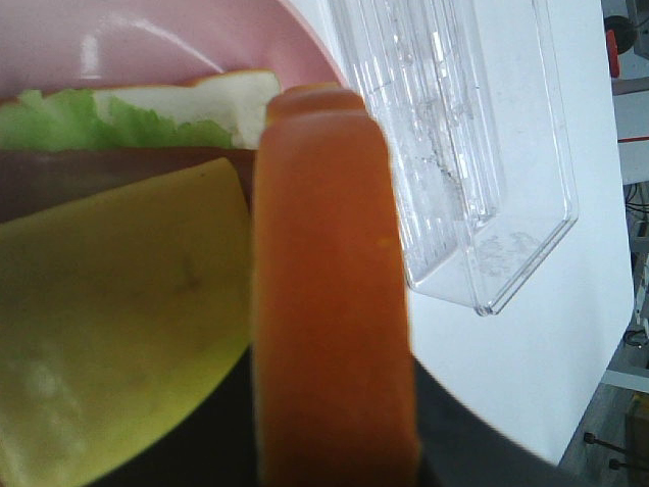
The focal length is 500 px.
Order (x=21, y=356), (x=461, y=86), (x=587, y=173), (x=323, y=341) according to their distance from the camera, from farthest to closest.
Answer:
(x=587, y=173) > (x=461, y=86) > (x=21, y=356) > (x=323, y=341)

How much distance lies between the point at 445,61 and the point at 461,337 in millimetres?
174

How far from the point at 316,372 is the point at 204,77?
0.486 ft

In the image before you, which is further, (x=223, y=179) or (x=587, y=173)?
(x=587, y=173)

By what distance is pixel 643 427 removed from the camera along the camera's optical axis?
10.387 ft

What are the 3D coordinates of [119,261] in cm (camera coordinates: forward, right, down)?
(13.3, -5.4, 0.5)

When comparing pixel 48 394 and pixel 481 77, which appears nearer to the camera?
pixel 48 394

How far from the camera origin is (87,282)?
0.127 m

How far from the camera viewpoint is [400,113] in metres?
0.253

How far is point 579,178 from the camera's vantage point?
0.473m

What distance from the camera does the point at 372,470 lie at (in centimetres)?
6.2

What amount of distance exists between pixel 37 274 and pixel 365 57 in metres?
0.185

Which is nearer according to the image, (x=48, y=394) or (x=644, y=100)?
(x=48, y=394)

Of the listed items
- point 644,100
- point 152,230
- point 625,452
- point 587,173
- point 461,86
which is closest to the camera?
point 152,230

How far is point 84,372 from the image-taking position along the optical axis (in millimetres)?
128

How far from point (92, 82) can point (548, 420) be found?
1.417 ft

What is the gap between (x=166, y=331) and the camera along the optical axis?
5.60 inches

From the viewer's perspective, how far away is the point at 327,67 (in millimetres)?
202

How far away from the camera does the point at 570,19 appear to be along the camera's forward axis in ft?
1.451

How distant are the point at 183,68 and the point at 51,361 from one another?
0.349 feet

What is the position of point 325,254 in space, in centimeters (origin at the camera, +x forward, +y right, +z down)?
(6.1, 0.0, 0.1)

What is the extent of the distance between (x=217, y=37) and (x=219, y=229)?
0.254 ft

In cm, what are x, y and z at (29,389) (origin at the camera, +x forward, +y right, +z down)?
(12.0, -6.9, 3.4)
